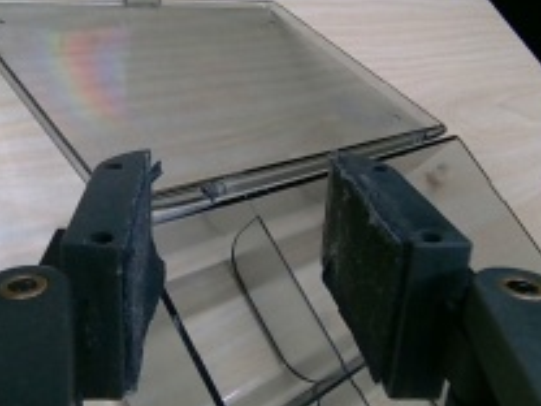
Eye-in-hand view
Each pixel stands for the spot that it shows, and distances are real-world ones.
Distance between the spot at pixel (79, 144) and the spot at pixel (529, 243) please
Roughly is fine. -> roughly 193 millimeters
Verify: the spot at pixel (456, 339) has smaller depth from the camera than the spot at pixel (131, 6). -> Yes.
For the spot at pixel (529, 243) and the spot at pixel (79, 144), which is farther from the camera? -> The spot at pixel (529, 243) lies farther out.
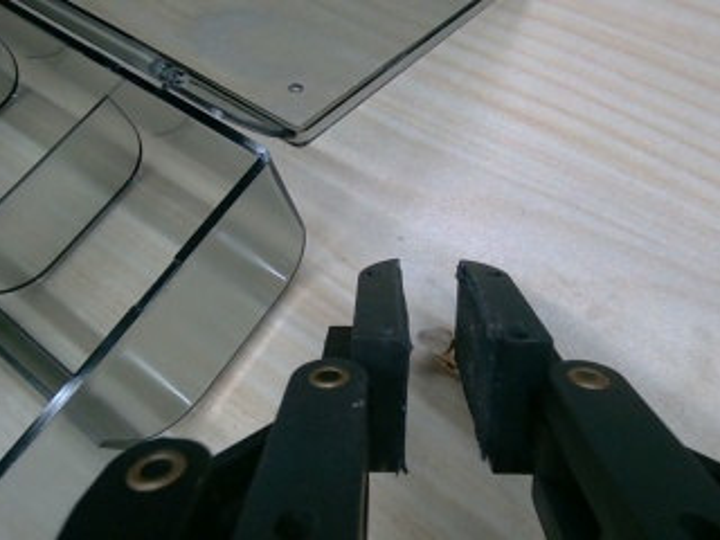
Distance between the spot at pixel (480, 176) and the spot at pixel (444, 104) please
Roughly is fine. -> roughly 27 millimeters
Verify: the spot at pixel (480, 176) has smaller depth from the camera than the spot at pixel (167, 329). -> No.
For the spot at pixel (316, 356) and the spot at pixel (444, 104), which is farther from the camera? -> The spot at pixel (444, 104) lies farther out.
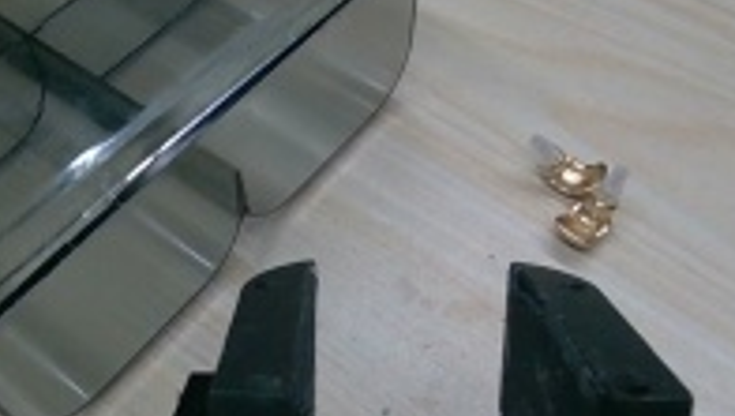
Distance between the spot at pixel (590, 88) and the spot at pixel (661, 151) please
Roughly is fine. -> roughly 25 millimeters
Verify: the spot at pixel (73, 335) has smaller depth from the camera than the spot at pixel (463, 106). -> Yes.
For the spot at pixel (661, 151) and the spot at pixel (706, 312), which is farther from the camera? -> The spot at pixel (661, 151) lies farther out.
